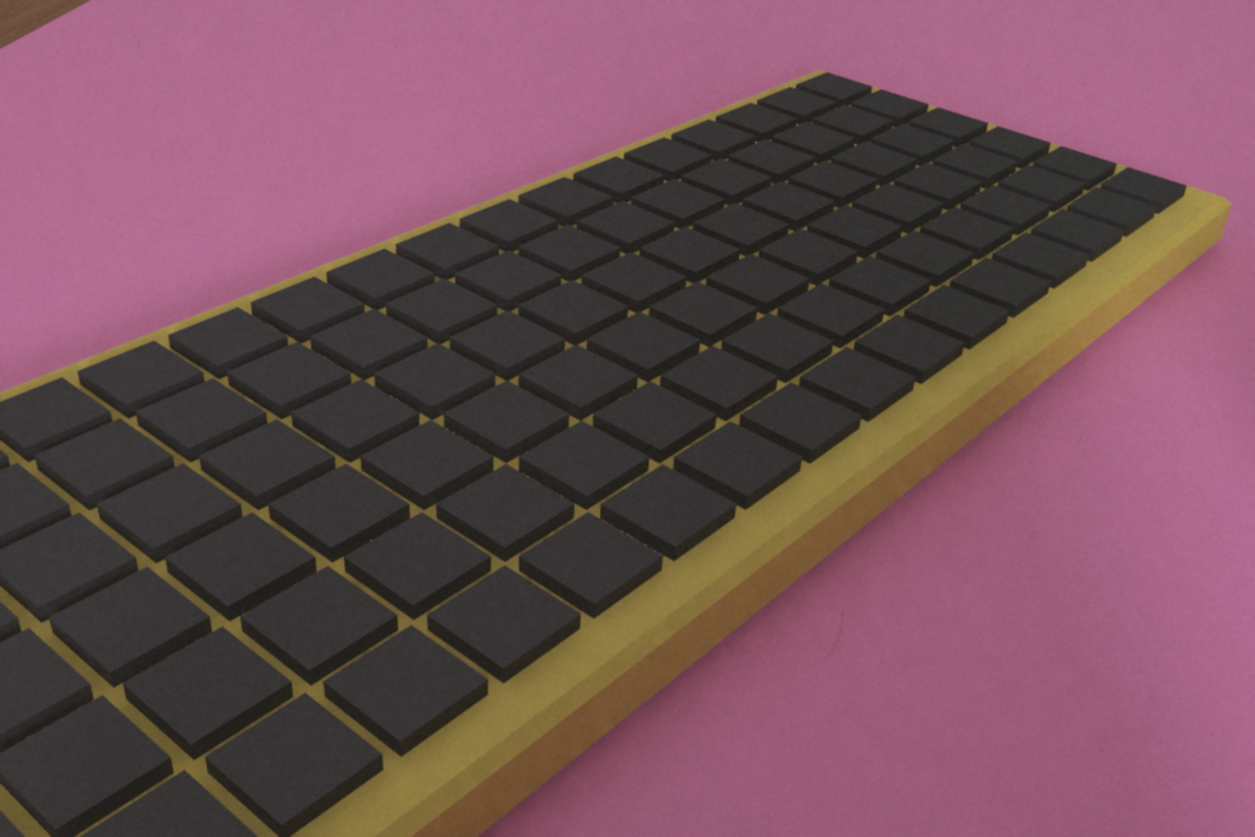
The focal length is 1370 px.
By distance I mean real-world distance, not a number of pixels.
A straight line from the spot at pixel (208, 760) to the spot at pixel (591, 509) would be 7.7 centimetres long.
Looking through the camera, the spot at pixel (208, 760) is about 17.6 centimetres away.
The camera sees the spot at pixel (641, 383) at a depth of 26.3 centimetres.
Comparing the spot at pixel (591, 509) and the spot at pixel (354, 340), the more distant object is the spot at pixel (354, 340).
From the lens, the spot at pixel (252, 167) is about 37.2 centimetres away.
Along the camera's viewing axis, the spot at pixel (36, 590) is 20.1 centimetres out.
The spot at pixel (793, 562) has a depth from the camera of 23.1 centimetres.
